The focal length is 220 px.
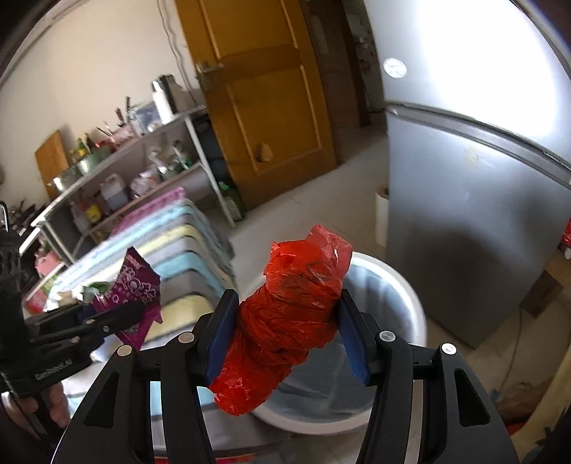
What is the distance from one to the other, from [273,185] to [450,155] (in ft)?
3.794

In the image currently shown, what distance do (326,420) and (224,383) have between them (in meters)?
0.152

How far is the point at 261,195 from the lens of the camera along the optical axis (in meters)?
1.385

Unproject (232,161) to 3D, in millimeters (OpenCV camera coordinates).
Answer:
(-300, -458, 1193)

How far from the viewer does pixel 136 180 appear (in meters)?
1.108

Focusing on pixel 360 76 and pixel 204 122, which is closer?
pixel 204 122

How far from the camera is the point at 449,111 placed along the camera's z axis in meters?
0.268

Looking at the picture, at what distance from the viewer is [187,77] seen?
1048mm

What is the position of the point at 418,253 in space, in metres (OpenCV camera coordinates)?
(0.378, 0.038, 0.536)

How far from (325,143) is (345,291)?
1509 millimetres

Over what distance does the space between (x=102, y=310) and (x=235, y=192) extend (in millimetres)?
1197

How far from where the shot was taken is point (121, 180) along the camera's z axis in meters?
1.060

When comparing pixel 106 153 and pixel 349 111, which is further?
pixel 349 111

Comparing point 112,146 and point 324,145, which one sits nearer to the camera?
point 112,146

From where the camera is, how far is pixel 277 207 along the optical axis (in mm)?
1353

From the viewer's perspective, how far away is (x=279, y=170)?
1360 mm

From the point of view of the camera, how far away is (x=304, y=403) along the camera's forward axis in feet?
0.898

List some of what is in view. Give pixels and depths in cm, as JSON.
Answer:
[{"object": "white bin", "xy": [399, 286], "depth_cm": 24.1}, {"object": "red bag", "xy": [288, 321], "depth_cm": 10.0}]
